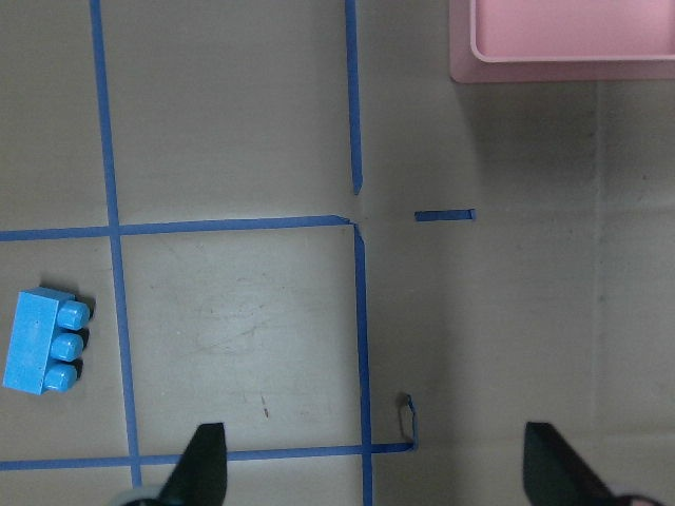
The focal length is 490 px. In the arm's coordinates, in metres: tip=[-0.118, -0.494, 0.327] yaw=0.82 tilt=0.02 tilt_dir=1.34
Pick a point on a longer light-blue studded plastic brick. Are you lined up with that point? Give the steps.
Longer light-blue studded plastic brick: pixel (43, 348)
Where the gripper would land: (347, 280)
Gap right in the picture ≈ -0.291 m
Gap up in the picture ≈ -0.059 m
Picture right, in the arm's axes = (cos(yaw), sin(yaw)) = (cos(0.82), sin(0.82)) = (0.682, 0.731)
Picture up, in the arm's axes = (-sin(yaw), cos(yaw)) = (-0.731, 0.682)
Move = gap right × picture right + gap up × picture up = -0.291 × (0.682, 0.731) + (-0.059) × (-0.731, 0.682) = (-0.155, -0.253) m
Target = tip + move = (-0.118, -0.494) + (-0.155, -0.253) = (-0.273, -0.747) m
Distance to move = √((-0.155)² + (-0.253)²) = 0.297 m
Lined up (within 0.02 m)? 0.297 ≥ 0.02, so no
